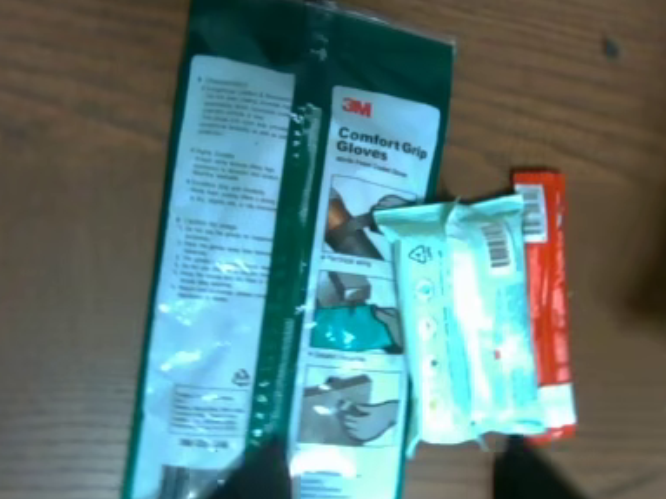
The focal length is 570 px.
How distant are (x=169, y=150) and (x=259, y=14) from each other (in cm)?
8.2

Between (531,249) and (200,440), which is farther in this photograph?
(531,249)

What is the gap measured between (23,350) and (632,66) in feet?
1.207

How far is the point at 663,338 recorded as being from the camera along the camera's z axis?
33.2 cm

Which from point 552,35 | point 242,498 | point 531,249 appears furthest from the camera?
point 552,35

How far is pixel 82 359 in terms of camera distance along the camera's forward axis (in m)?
0.275

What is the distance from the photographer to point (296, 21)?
29.3cm

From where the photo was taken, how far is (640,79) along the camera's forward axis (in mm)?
334

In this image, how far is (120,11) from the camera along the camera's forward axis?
0.928 ft

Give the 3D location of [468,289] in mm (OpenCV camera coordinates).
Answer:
(69, 20, 282)

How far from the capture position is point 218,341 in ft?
0.904

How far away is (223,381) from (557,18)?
277 mm

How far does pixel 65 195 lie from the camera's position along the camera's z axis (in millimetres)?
276

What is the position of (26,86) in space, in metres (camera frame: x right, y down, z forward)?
(-0.140, -0.075, 0.275)

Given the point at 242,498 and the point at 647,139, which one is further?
the point at 647,139

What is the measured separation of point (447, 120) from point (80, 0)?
190mm

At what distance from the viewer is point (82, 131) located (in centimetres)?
27.8

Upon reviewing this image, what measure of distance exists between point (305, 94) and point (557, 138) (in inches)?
5.92

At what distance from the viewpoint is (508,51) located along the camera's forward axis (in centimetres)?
31.9

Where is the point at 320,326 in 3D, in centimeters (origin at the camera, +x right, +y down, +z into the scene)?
(-0.5, 3.8, 28.0)

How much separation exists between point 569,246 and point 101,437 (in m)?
0.269

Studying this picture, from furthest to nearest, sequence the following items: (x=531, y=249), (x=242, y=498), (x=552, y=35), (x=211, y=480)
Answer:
(x=552, y=35)
(x=531, y=249)
(x=211, y=480)
(x=242, y=498)

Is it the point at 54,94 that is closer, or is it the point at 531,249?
the point at 54,94
